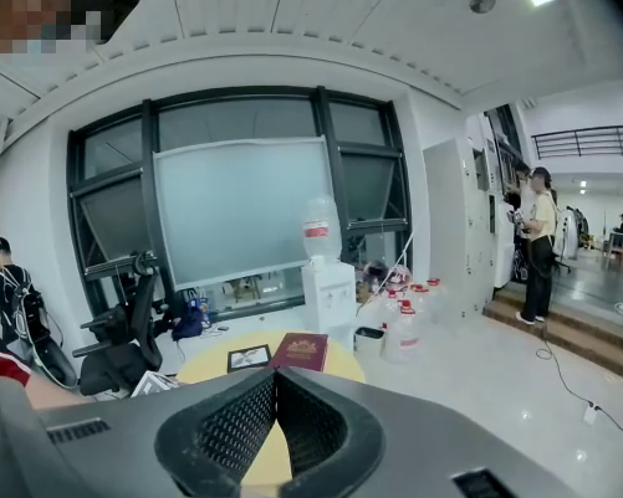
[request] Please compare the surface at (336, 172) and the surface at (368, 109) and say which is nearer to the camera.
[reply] the surface at (336, 172)
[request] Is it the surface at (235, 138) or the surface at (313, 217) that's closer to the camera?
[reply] the surface at (313, 217)
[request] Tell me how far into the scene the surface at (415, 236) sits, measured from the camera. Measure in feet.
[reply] 6.8 ft
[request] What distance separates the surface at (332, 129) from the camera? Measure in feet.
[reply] 5.6 ft
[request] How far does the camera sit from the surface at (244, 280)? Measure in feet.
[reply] 5.7 ft
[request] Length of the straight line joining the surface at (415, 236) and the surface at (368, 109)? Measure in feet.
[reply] 5.2 ft
